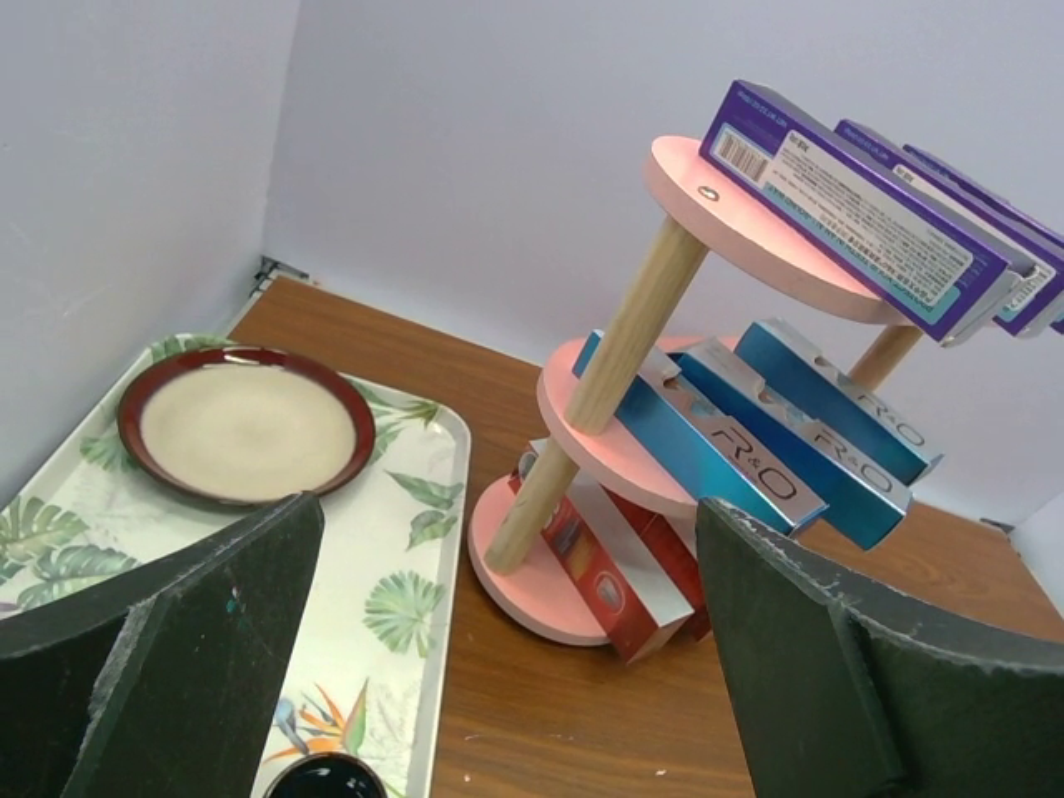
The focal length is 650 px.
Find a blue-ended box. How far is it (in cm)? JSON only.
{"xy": [795, 369], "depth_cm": 56.7}
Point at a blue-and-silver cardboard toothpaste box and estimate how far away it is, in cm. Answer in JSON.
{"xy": [921, 256], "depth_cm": 31.1}
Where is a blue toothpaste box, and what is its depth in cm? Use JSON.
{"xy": [1028, 311], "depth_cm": 37.6}
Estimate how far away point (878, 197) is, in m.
0.323
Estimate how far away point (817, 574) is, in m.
0.096
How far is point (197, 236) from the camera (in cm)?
60.5
